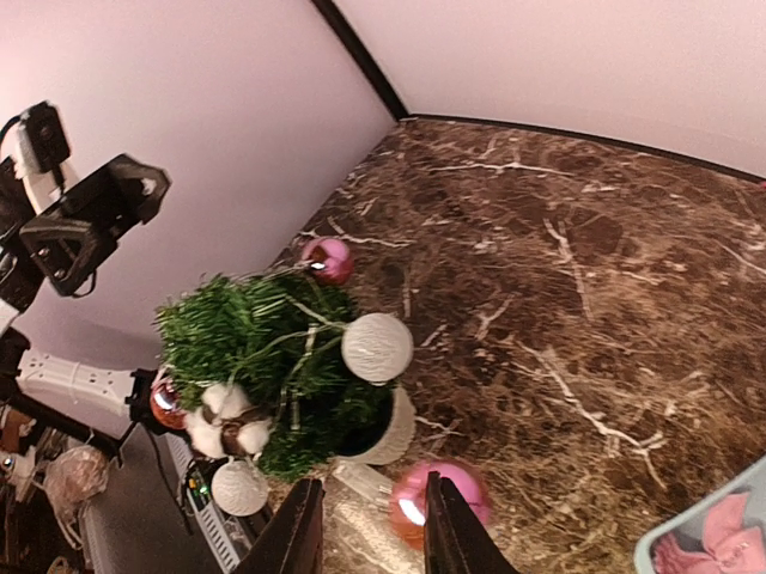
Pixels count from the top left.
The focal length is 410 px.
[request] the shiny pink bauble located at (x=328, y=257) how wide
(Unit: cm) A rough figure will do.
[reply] 4 centimeters.
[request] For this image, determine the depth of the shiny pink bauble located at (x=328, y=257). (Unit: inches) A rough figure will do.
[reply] 14 inches.
